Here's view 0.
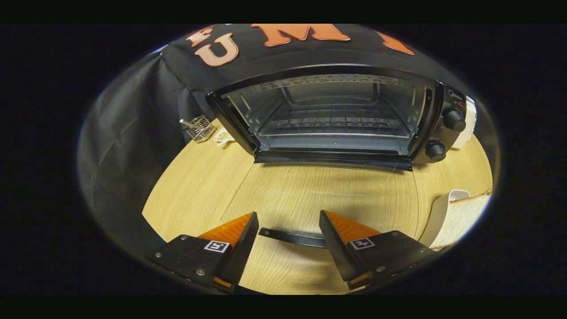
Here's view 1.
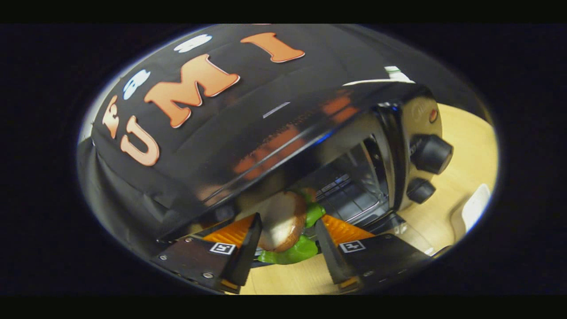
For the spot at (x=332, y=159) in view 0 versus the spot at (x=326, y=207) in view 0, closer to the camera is the spot at (x=326, y=207) in view 0.
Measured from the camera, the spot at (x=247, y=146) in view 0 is 327 millimeters away.
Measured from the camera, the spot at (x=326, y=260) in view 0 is 153 millimeters away.
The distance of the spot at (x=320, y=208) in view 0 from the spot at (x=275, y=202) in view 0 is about 84 millimeters.
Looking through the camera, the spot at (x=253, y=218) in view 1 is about 119 millimeters away.
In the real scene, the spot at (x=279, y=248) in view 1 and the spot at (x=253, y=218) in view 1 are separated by 39 millimeters, point to point.
